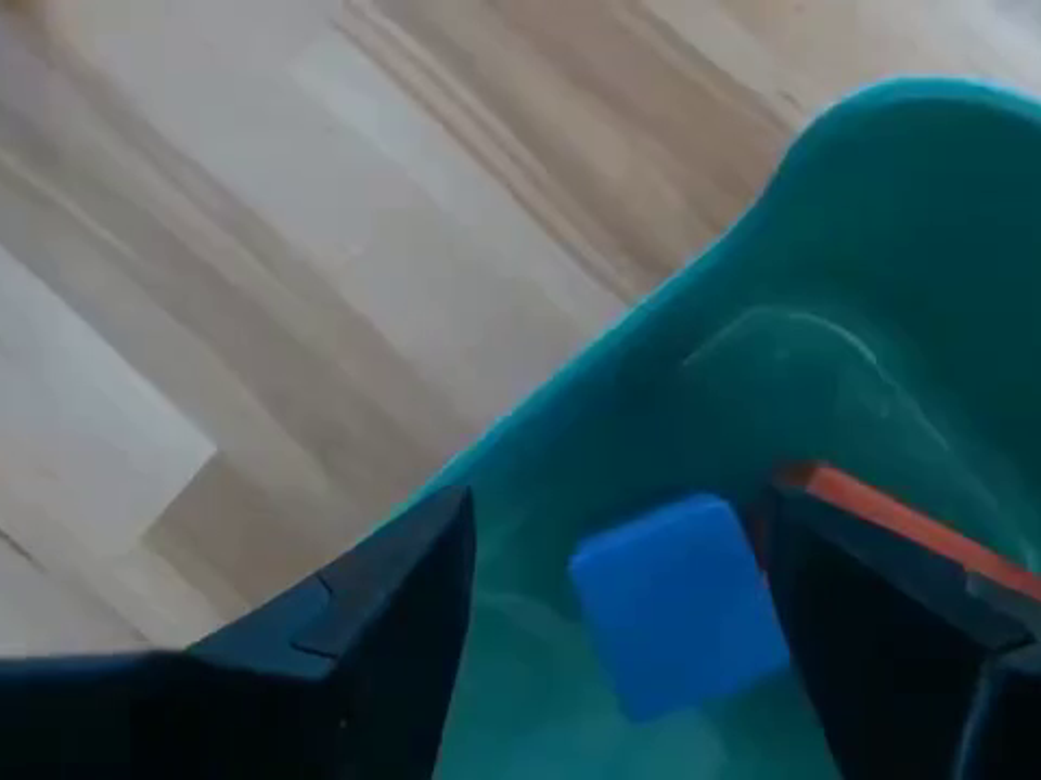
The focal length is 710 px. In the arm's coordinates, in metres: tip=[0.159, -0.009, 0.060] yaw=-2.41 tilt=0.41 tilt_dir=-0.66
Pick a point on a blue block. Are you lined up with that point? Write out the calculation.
Blue block: pixel (664, 573)
Where the gripper would land: (622, 474)
Error right in the image ≈ 0.007 m
Error up in the image ≈ -0.012 m
Image right, in the arm's axes = (cos(yaw), sin(yaw)) = (cos(-2.41), sin(-2.41)) = (-0.744, -0.668)
Image up, in the arm's axes = (-sin(yaw), cos(yaw)) = (0.668, -0.744)
Move = error right * image right + error up * image up = 0.007 * (-0.744, -0.668) + (-0.012) * (0.668, -0.744) = (-0.013, 0.004) m
Target = tip + move = (0.159, -0.009) + (-0.013, 0.004) = (0.146, -0.005) m
Length of the move = sqrt((-0.013)^2 + 0.004^2) = 0.014 m
Lined up (within 0.02 m)? 0.014 < 0.02, so yes
